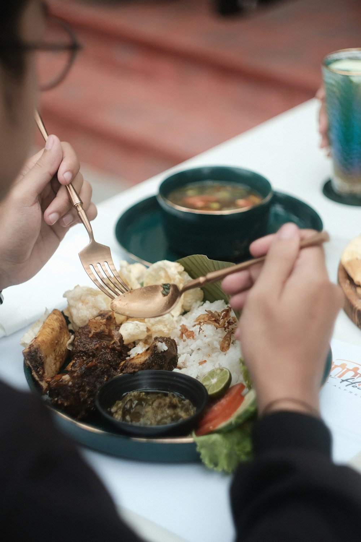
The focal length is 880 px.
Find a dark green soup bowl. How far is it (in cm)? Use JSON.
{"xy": [214, 223], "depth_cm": 89.4}
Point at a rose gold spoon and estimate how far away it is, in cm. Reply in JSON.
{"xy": [172, 293], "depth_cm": 71.2}
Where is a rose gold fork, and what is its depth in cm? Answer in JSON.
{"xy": [93, 250], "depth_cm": 82.1}
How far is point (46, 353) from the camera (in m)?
0.737
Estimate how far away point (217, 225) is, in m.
0.896
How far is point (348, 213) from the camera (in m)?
1.046
